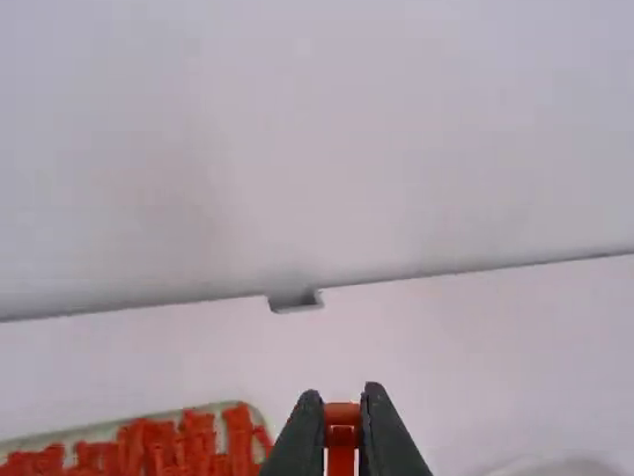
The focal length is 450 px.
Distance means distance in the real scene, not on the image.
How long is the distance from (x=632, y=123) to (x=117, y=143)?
0.620m

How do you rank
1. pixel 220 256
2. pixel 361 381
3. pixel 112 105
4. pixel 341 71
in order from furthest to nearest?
pixel 220 256, pixel 361 381, pixel 341 71, pixel 112 105

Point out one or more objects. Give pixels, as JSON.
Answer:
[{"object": "red cable tie", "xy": [339, 464]}]

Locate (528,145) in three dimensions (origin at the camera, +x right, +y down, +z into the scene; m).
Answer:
(0.260, -0.114, 0.543)

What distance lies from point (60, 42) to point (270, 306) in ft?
1.116

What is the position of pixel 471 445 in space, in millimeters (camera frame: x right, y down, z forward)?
(155, 208, 439)

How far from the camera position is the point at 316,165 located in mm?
468

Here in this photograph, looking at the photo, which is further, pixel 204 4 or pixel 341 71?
pixel 341 71

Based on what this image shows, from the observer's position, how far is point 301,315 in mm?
529

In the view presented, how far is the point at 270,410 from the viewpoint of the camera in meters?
0.432

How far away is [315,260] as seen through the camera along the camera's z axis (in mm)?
557

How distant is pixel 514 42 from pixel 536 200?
0.250 m

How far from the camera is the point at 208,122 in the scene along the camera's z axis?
0.404 m

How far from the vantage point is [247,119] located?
1.355 feet

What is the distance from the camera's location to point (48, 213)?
0.415m

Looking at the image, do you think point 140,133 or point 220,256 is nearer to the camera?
point 140,133

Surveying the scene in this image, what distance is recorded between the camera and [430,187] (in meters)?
0.537

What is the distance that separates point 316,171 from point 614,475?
0.410m
